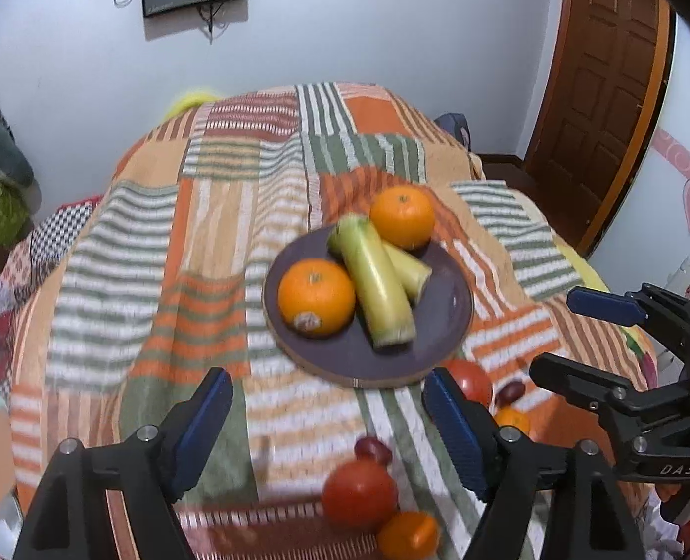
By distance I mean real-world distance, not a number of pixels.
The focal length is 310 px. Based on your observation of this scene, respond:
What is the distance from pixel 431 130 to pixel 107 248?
62.9 centimetres

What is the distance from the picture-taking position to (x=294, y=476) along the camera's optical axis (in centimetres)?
17.1

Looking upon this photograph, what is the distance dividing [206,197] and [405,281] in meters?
0.295

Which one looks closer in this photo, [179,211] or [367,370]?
[367,370]

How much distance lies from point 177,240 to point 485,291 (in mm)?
358

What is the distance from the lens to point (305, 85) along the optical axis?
1.988 ft

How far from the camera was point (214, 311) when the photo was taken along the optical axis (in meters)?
0.269

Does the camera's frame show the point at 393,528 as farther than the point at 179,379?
No

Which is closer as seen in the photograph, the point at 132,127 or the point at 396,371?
the point at 396,371

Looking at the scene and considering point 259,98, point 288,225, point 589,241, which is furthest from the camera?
point 589,241

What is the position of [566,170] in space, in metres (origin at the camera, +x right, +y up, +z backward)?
(1.491, 0.747, -1.541)

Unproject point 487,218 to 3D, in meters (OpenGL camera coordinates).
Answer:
(0.198, 0.086, -0.384)

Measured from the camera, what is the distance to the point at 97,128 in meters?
0.848

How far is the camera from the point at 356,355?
0.240 meters

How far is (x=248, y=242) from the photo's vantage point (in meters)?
0.328

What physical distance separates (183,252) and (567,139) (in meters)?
2.217

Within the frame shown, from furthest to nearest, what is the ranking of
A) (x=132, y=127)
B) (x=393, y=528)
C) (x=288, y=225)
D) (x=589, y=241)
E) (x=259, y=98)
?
1. (x=589, y=241)
2. (x=132, y=127)
3. (x=259, y=98)
4. (x=288, y=225)
5. (x=393, y=528)

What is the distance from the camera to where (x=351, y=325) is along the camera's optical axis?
0.865 feet

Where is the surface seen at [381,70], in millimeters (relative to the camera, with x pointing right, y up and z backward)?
(188, 1010, -1206)

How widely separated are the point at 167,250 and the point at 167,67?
3.573 feet

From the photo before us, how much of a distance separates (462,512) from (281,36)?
1.447 m

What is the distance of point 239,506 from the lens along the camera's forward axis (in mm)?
150

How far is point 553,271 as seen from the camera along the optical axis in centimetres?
33.4
